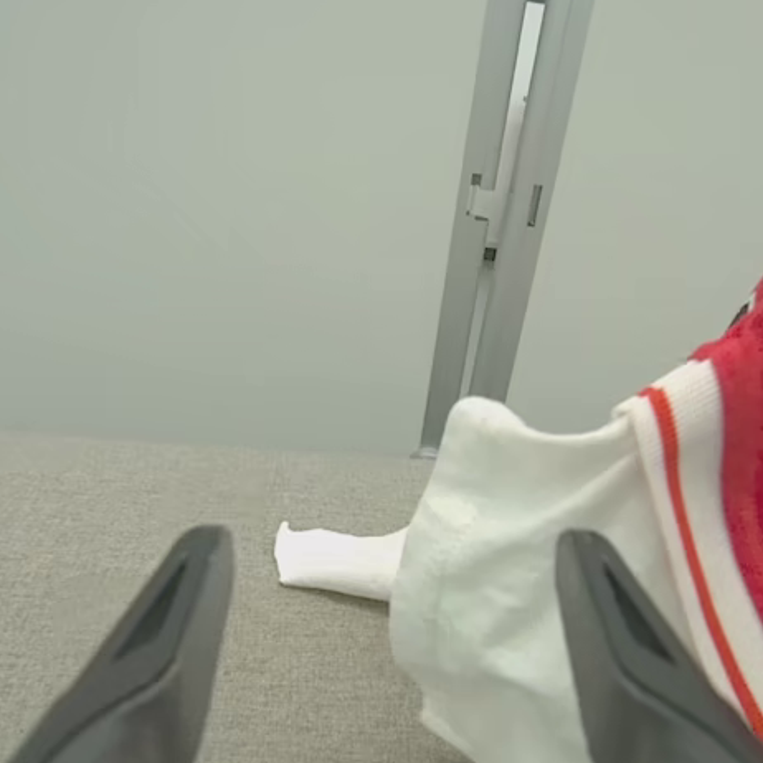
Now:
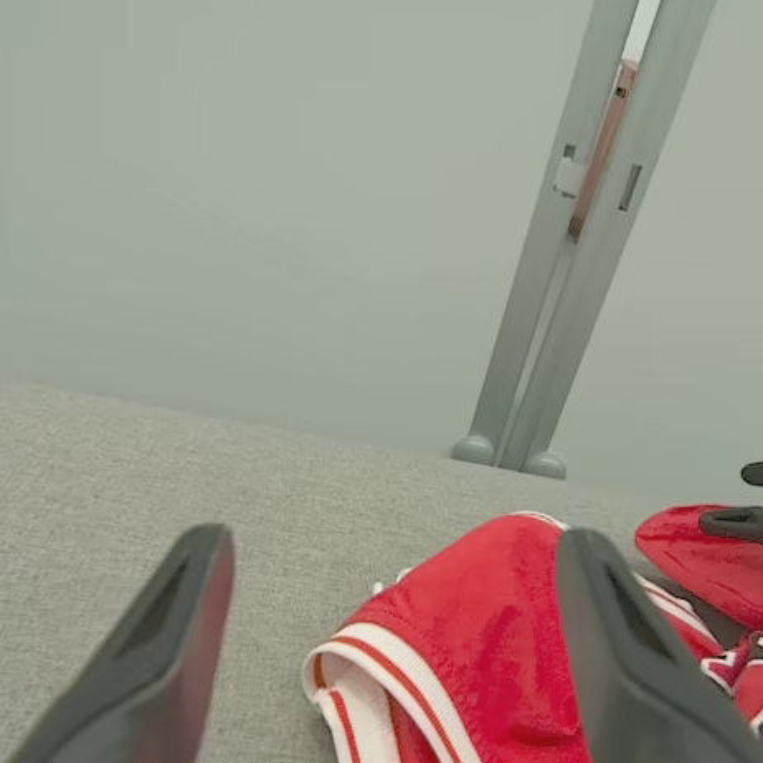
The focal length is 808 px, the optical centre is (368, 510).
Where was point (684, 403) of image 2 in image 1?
[612, 395]
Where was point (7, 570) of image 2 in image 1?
[22, 573]
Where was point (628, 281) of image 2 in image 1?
[544, 289]
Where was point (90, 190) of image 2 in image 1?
[42, 260]
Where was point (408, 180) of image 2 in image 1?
[335, 220]
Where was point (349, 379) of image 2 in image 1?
[302, 407]
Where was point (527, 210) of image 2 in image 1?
[445, 236]
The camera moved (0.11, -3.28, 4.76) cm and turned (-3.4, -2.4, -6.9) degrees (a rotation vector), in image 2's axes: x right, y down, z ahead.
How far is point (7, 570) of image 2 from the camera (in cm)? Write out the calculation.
Same point in image 1: (22, 573)
Lens distortion: small
With the camera's turn undone = (22, 573) rotated by (3.4, 2.4, 6.9) degrees = (60, 485)
Disparity in y = 485 - 570 = -85 px
Pixels from centre = 485 - 510 = -25 px
Depth = (focal length * move down - pixels from centre * move ahead) / disparity = (808 * (-3.28) - (-25) * 4.76) / (-85) = (-2650.24 - (-119)) / (-85) = -2531.24 / (-85) = 29.8 cm
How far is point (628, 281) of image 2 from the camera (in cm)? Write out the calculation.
Same point in image 1: (544, 289)
Lens distortion: small
With the camera's turn undone = (544, 289) rotated by (3.4, 2.4, 6.9) degrees = (612, 260)
Disparity in y = 260 - 281 = -21 px
Pixels from centre = 260 - 510 = -250 px
Depth = (focal length * move down - pixels from centre * move ahead) / disparity = (808 * (-3.28) - (-250) * 4.76) / (-21) = (-2650.24 - (-1190)) / (-21) = -1460.24 / (-21) = 69.5 cm
